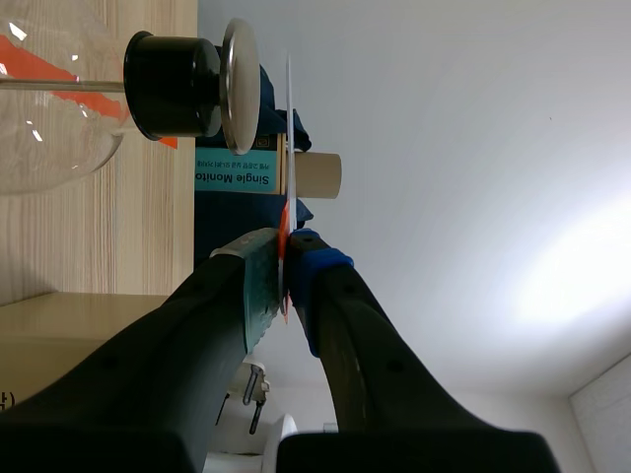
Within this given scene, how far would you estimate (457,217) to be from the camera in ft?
4.08

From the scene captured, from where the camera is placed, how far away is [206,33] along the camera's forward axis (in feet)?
2.83

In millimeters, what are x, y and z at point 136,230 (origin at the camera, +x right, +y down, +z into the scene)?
(-176, -4, 364)

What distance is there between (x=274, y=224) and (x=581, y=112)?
0.86 meters

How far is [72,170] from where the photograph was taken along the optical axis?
0.27 m

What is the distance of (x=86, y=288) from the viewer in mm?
289

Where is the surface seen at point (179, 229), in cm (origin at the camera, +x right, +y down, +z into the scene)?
(-17.1, -0.6, 46.5)

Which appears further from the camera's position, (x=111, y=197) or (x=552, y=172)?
(x=552, y=172)

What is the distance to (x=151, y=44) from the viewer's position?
0.434 ft

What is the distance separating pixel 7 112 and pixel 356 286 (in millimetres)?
237

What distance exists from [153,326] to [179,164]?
0.42 m

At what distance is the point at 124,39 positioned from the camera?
0.34 metres

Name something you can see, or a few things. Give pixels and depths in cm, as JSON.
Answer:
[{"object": "top plate", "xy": [240, 74], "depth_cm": 13.9}]

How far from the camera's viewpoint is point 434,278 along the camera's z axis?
149.1 cm

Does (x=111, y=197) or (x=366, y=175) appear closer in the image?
(x=111, y=197)

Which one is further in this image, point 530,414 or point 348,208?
point 530,414

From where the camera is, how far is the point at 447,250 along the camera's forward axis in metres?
1.37

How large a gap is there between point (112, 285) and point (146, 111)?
0.24 metres
